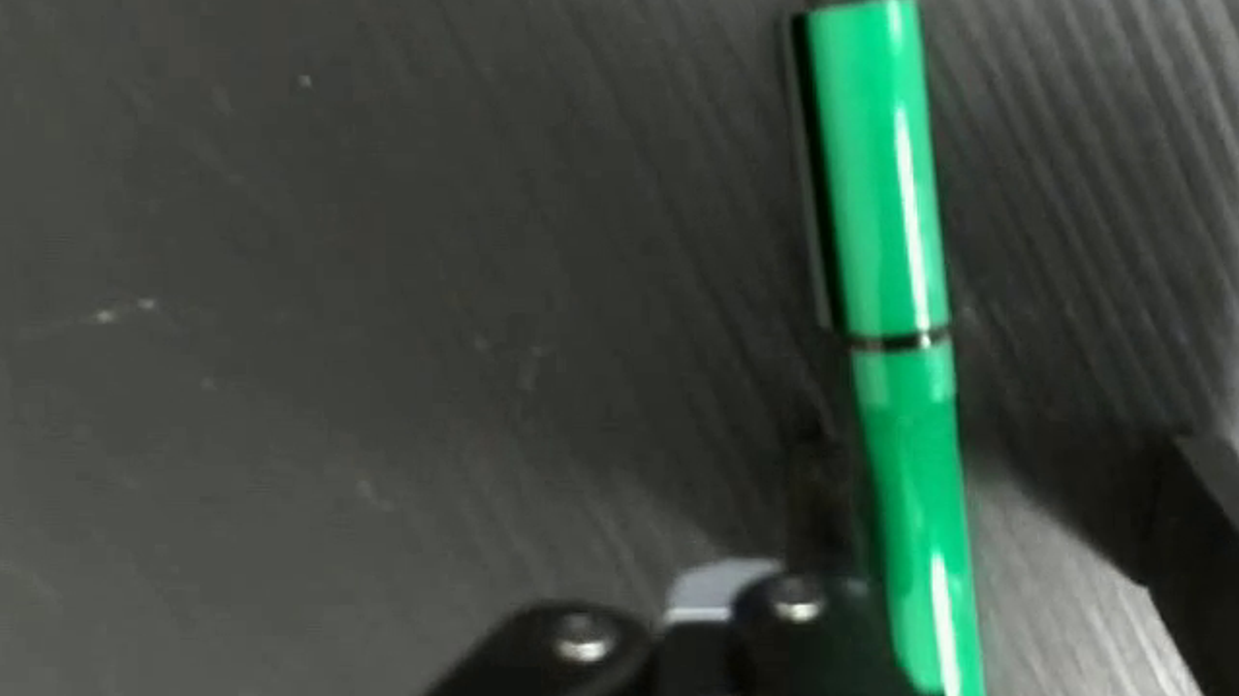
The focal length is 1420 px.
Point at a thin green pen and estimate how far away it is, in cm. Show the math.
Location: (894, 218)
Edges: (817, 290), (946, 277)
Size in pixels = √((946 − 817)² + (290 − 277)²) = 130 px
Physical size ≈ 1.4 cm
Distance = focal length × physical size / size in pixels = 1420 × 1.4 / 130 = 15.3 cm
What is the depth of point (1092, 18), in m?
0.15
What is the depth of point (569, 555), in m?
0.17
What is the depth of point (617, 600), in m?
0.17
